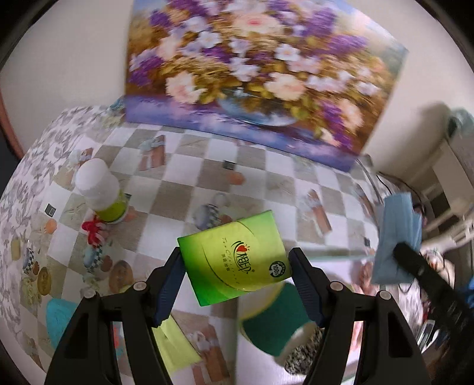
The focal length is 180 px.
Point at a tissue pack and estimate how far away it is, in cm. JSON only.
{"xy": [235, 261], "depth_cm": 10.6}
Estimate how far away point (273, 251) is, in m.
0.11
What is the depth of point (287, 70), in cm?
26.9
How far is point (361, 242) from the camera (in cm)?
31.6
